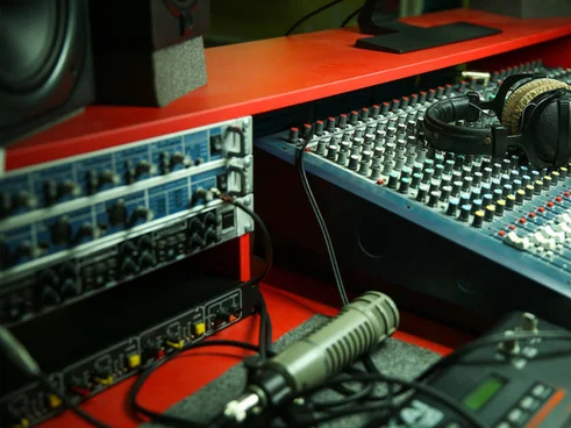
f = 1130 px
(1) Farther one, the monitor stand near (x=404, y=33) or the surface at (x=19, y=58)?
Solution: the monitor stand near (x=404, y=33)
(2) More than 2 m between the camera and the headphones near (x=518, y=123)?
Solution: no
